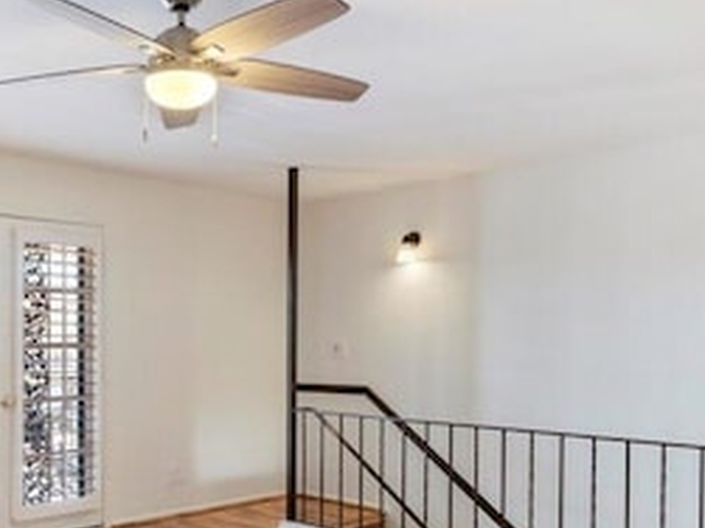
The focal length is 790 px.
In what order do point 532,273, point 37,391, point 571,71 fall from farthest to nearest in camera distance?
point 532,273
point 37,391
point 571,71

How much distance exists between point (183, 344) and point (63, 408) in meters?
1.19

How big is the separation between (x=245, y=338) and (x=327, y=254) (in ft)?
3.59

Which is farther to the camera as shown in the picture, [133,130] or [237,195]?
[237,195]

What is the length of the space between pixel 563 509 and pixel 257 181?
128 inches

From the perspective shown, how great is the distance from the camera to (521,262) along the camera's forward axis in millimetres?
5976

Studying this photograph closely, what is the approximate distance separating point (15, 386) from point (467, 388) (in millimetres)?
3305

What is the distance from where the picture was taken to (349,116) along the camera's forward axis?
455 centimetres

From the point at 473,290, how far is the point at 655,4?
10.4 feet

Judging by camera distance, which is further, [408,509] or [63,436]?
[408,509]

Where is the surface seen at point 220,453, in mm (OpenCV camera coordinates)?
(-1093, 1558, 6300)

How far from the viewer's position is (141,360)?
5.73m

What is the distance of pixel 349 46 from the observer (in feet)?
11.5

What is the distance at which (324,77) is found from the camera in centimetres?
291

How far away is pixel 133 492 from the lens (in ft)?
18.2

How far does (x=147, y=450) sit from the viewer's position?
225 inches

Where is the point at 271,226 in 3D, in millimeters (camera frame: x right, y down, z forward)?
(-750, -313, 7003)

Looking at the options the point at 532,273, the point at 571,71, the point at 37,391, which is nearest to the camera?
the point at 571,71

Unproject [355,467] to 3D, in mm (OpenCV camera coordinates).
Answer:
(-5, 1779, 6861)

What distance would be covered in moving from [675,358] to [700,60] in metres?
2.03

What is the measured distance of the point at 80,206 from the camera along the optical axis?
17.8 ft

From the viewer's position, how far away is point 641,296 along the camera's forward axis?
5440 millimetres

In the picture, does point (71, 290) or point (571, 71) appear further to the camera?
point (71, 290)
